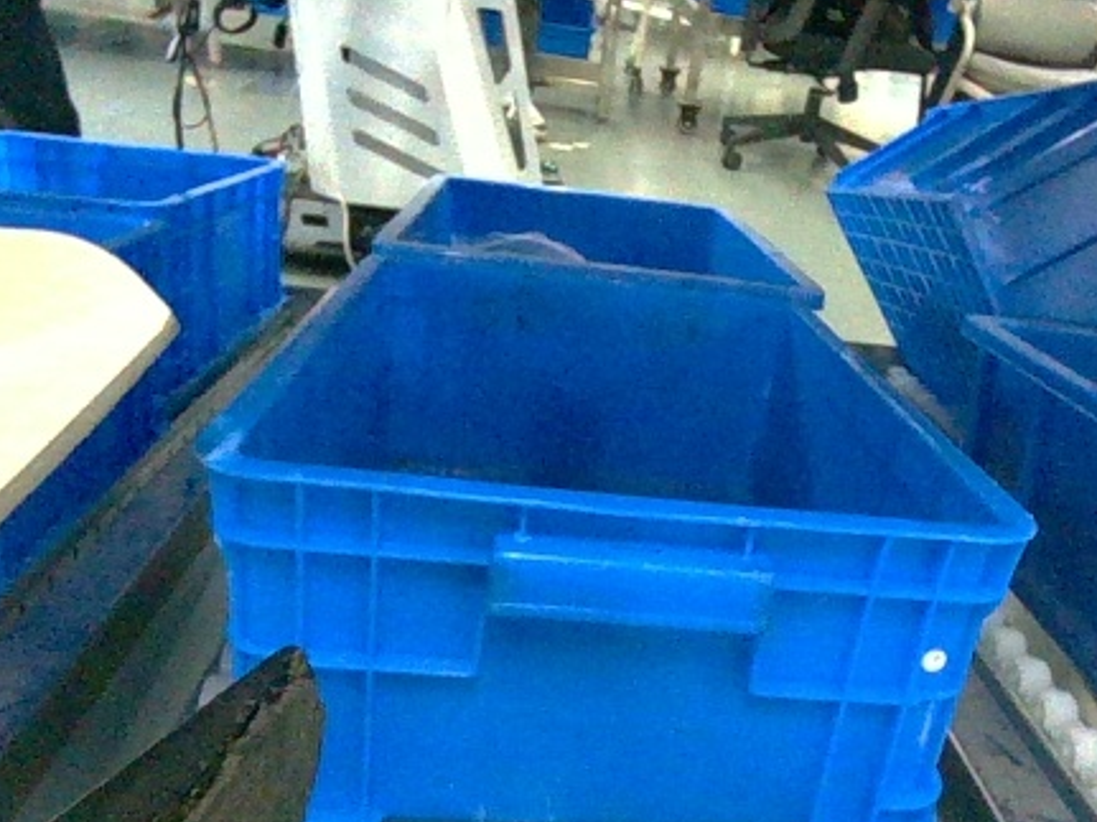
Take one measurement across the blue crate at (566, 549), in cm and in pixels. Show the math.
Actual size ≈ 30.0 cm
Edge pixels: (218, 535), (1012, 568)
Size in the image = sqrt((1012 - 218)^2 + (568 - 535)^2) = 795 px
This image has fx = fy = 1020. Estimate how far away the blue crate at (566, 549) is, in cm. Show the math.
Distance from the camera = focal length * actual size / size in the image = 1020 * 30.0 / 795 = 38.5 cm
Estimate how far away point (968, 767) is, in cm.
49.7
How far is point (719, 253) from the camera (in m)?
1.108
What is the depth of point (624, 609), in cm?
36.7
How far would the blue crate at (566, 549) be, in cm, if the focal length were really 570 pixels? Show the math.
Distance from the camera = focal length * actual size / size in the image = 570 * 30.0 / 795 = 21.5 cm
